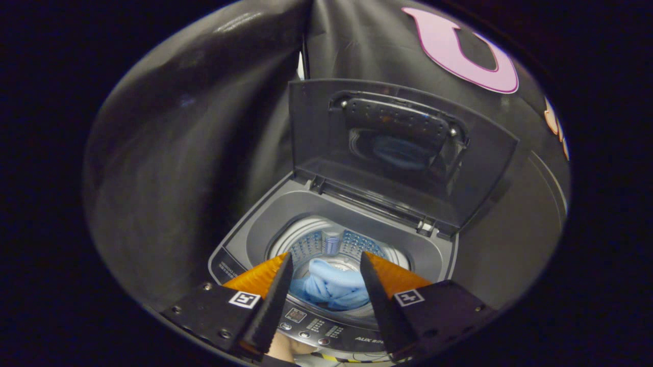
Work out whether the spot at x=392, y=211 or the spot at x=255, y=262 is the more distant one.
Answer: That's the spot at x=392, y=211.
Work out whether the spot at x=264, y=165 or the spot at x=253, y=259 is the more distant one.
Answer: That's the spot at x=264, y=165.
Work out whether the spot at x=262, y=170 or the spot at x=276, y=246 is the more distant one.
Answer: That's the spot at x=262, y=170.
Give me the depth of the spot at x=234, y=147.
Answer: It's 31.4 centimeters away.
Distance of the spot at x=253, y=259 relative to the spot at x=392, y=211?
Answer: Best guess: 25.9 centimeters.
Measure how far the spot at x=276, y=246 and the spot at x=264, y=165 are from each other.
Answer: Looks like 25.5 centimeters.
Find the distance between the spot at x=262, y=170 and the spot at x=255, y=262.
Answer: Looks like 27.4 centimeters.
